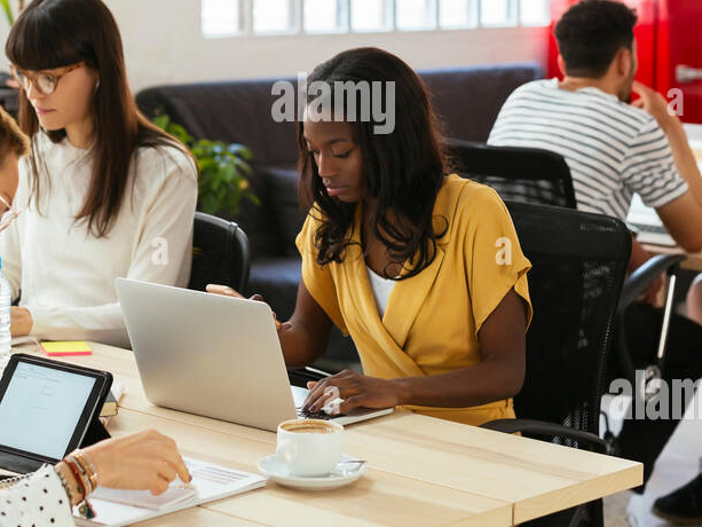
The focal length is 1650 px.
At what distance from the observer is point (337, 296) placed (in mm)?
3016

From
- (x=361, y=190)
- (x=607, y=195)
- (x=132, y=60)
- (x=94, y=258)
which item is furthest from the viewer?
(x=132, y=60)

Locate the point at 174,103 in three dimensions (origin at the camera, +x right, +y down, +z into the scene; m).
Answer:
(-0.63, -0.57, 5.90)

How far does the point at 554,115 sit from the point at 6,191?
2.44 m

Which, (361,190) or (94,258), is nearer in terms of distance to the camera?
(361,190)

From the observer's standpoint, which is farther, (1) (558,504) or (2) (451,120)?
(2) (451,120)

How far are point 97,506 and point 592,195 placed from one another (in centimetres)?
230

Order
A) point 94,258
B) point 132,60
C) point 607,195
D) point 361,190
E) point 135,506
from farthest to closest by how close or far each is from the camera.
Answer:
1. point 132,60
2. point 607,195
3. point 94,258
4. point 361,190
5. point 135,506

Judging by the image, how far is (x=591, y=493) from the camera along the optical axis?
2284mm

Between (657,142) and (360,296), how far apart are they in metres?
1.50

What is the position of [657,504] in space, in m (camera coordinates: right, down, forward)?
(0.84, 0.66, 4.60)

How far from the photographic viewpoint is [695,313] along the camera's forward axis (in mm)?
5035

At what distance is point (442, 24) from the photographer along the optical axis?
7.36 metres

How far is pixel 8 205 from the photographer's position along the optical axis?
2091 millimetres

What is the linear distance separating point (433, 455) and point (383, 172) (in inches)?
23.7

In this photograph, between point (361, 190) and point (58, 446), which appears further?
point (361, 190)

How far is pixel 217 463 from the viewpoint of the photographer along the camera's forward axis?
2335 mm

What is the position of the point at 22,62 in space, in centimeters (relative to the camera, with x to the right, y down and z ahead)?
(-65, -40, 326)

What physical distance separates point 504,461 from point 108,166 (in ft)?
4.22

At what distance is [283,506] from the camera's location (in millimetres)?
2143

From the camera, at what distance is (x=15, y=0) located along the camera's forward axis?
223 inches

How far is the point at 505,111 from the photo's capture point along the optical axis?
4476mm

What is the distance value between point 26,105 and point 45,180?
19 cm
